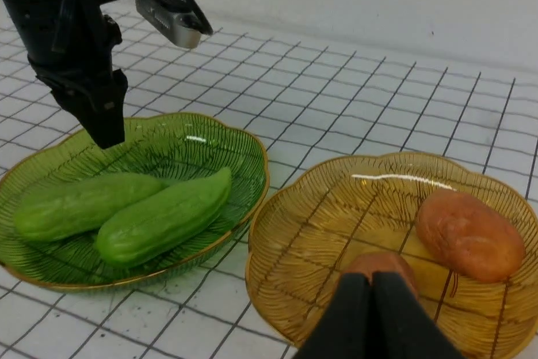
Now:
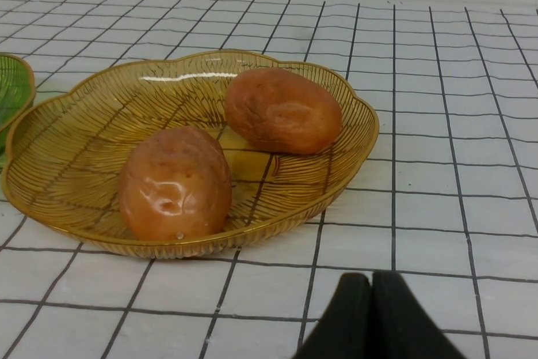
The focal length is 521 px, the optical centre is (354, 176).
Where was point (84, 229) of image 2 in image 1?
[294, 326]
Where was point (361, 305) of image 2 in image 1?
on the gripper
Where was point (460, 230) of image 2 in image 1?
out of view
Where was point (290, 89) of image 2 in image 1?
[481, 225]
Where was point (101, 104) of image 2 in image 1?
[313, 190]
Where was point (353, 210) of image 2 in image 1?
[523, 355]
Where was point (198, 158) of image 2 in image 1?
hidden
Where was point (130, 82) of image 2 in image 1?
[339, 175]
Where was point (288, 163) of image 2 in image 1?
[465, 285]
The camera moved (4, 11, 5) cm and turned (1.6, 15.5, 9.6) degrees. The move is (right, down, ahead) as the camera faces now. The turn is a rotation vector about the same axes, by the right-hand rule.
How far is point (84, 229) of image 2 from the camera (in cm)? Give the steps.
Match in image 1: (294, 326)
Lens distortion: small
With the camera's turn undone = (294, 326) rotated by (-1.6, -15.5, -9.6) degrees = (172, 373)
Shift in y = 373 - 229 = 144 px
Pixels from centre = 373 - 176 = 197 px
Depth = (focal length · move down - pixels from centre · move ahead) / shift = (521 · 11 - 197 · 5) / 144 = (5731 - 985) / 144 = 4746 / 144 = 33.0 cm
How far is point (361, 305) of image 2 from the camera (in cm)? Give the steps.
Match in image 1: it moves with the camera, so can't triangulate
Estimated depth ≈ 9.8 cm
